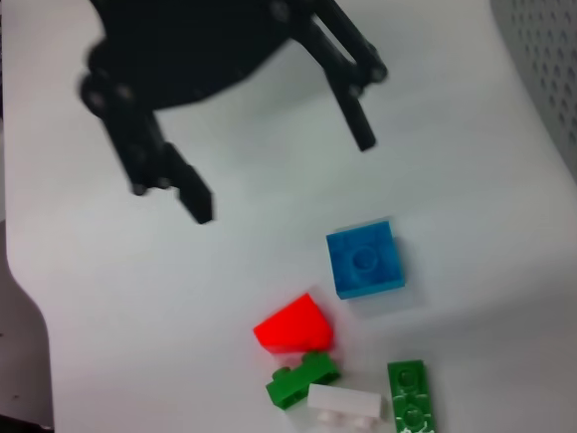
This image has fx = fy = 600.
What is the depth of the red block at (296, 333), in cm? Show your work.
Physical size ≈ 3.0 cm
Opposite edges: (270, 351), (323, 317)
Size in pixels = √((323 − 270)² + (351 − 317)²) = 63 px
Distance = focal length × physical size / size in pixels = 600 × 3.0 / 63 = 28.6 cm
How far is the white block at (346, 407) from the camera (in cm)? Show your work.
Physical size ≈ 3.1 cm
Opposite edges: (308, 401), (380, 413)
Size in pixels = √((380 − 308)² + (413 − 401)²) = 73 px
Distance = focal length × physical size / size in pixels = 600 × 3.1 / 73 = 25.5 cm
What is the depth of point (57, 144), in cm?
39.0
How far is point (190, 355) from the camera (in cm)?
29.8
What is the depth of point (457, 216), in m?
0.291
